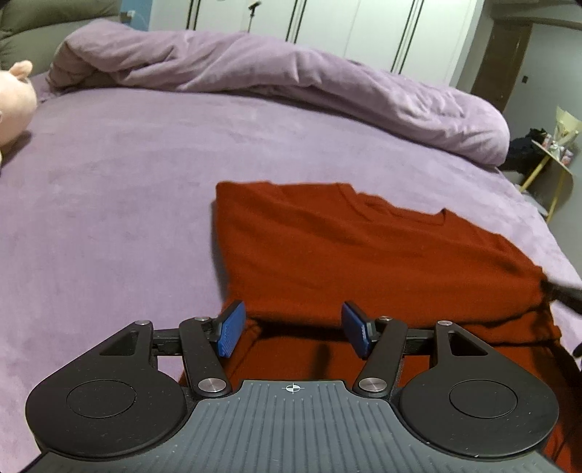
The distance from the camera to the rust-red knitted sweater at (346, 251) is 0.25 m.
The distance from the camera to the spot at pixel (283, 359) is 0.16 m.
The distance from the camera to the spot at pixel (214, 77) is 0.61 m.
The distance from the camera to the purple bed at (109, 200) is 0.26 m.
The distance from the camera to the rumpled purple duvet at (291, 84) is 0.63 m.
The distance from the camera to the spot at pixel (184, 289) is 0.20 m.
